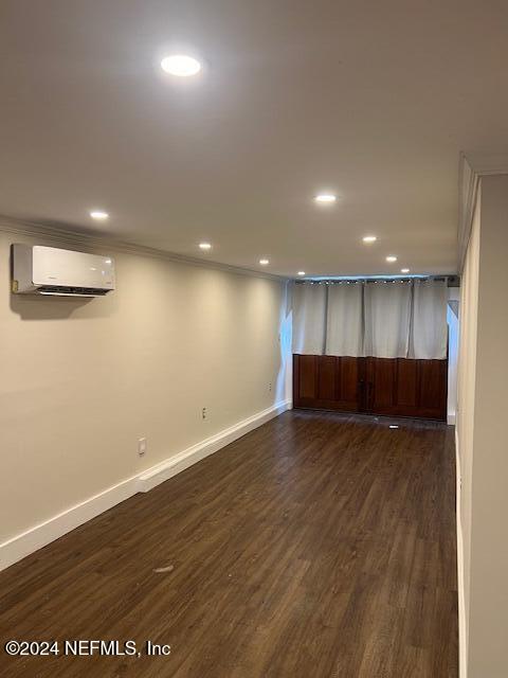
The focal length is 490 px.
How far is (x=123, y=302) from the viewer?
4.30 metres

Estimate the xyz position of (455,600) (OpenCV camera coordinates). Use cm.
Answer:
(119, 154, 291)

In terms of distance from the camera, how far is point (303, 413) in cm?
814

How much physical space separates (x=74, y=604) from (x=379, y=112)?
294cm

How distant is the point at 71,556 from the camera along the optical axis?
3.35 metres

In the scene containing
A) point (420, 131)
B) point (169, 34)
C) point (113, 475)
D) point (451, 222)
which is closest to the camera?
point (169, 34)

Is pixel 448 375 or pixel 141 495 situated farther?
pixel 448 375

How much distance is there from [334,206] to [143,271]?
7.91ft

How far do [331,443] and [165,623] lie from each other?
3.99 metres

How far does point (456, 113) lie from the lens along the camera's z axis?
140 centimetres

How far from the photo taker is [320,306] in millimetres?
8055

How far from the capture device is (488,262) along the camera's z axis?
1836 millimetres

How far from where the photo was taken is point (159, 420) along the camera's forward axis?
4.89 metres

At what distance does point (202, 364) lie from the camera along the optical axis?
5.68m

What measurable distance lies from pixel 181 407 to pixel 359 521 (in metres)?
2.20

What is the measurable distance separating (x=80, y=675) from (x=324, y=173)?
2507mm

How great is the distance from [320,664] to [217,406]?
151 inches

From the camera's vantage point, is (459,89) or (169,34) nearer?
(169,34)

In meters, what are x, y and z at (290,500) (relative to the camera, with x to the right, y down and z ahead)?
(0.33, 1.46, 4.45)

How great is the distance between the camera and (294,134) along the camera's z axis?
1.59 metres

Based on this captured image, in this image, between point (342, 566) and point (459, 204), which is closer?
point (459, 204)

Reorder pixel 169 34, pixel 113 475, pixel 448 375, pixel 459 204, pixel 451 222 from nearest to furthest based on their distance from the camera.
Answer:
1. pixel 169 34
2. pixel 459 204
3. pixel 451 222
4. pixel 113 475
5. pixel 448 375

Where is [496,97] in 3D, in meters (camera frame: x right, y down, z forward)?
(0.64, -0.64, 1.30)
